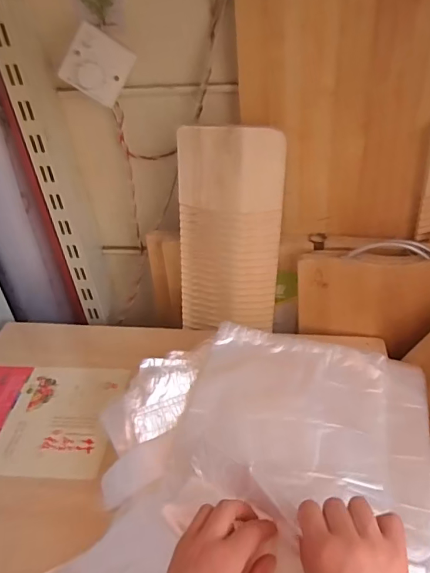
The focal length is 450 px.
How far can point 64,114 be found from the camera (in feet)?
2.37

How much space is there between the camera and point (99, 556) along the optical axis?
48.8 cm

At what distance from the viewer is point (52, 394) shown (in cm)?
68.9

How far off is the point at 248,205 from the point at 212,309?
199 mm

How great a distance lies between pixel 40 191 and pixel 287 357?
471 mm

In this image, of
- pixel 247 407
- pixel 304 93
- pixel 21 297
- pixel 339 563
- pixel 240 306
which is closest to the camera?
pixel 339 563

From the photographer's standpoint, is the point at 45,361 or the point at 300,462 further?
the point at 45,361

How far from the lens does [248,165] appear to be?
631 millimetres

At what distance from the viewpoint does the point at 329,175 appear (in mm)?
687

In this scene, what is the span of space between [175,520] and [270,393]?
0.603ft

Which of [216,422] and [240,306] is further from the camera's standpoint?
[240,306]

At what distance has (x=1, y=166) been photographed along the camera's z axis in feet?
2.47

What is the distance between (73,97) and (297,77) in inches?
14.43

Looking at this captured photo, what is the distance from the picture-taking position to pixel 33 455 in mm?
618

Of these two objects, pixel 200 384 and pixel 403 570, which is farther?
pixel 200 384

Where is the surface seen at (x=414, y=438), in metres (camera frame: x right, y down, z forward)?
(0.232, 0.176, 0.522)

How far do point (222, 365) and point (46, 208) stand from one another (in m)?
0.40

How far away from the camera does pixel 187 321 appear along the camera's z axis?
78.2 cm

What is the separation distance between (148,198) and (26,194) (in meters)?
0.20

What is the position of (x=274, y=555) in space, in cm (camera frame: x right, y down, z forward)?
(5.6, 25.1, 42.9)

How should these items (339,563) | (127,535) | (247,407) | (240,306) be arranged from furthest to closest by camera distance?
(240,306)
(247,407)
(127,535)
(339,563)

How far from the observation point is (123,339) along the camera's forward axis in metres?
0.88

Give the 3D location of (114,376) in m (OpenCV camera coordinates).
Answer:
(-0.160, 0.143, 0.727)
